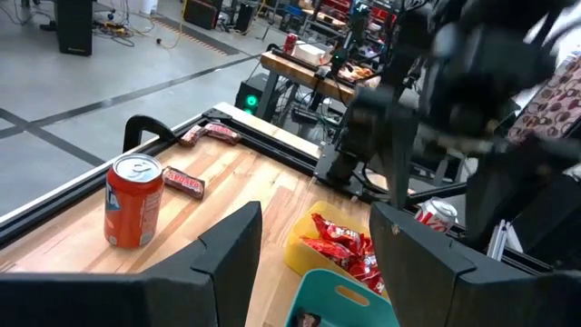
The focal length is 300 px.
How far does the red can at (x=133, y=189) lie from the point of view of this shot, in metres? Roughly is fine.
Roughly 0.35 metres from the viewpoint.
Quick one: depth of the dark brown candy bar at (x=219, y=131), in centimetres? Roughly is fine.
Maybe 71 centimetres.
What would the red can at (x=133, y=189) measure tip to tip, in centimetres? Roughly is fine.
I make the red can at (x=133, y=189) about 13 centimetres.
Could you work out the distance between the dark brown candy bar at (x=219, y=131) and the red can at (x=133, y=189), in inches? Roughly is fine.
They're about 15 inches apart.
